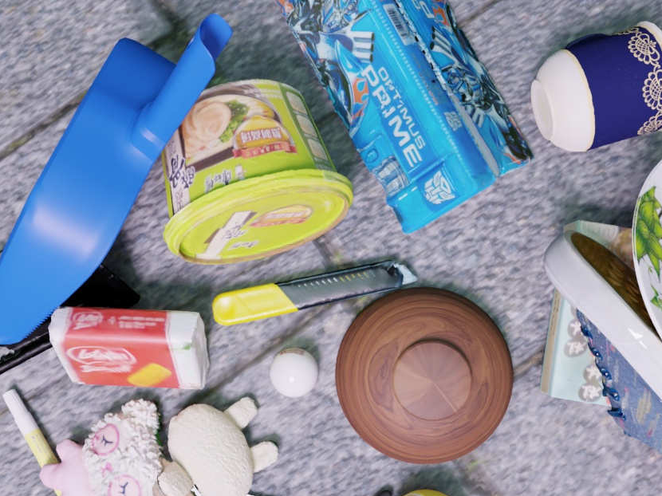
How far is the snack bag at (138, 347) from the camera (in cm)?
58.8
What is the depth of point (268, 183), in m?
0.512
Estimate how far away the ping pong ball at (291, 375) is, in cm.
59.9
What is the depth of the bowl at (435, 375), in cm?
58.1
